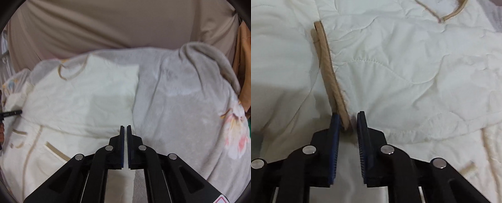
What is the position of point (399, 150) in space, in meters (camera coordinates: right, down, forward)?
(0.012, 0.025, 0.085)

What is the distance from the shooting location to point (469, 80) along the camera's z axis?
210 millimetres

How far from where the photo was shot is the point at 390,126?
14.3 centimetres

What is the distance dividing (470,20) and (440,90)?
21.1 cm

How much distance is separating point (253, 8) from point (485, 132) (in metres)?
0.30

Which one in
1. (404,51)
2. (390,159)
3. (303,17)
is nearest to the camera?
(390,159)

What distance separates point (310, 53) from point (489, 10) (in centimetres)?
58.3

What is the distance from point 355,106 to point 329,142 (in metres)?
0.06

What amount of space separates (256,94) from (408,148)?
0.12m

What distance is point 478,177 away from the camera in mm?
157

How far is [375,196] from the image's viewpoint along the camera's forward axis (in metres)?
0.11

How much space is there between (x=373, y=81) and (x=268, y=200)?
0.415ft

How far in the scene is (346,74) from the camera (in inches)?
5.93

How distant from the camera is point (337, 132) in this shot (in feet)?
0.32

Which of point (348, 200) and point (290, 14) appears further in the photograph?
point (290, 14)

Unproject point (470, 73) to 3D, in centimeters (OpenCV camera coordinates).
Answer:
(13.6, -3.4, 21.9)

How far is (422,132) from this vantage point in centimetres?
15.1

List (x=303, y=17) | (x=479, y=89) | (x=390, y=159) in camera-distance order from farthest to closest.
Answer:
(x=479, y=89)
(x=303, y=17)
(x=390, y=159)

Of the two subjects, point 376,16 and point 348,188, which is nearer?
point 348,188

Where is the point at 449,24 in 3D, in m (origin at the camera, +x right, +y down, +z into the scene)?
(0.128, -0.122, 0.250)

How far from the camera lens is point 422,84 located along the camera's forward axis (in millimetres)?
175

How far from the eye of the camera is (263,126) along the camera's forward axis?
4.38 inches

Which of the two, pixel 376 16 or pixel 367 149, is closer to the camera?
pixel 367 149
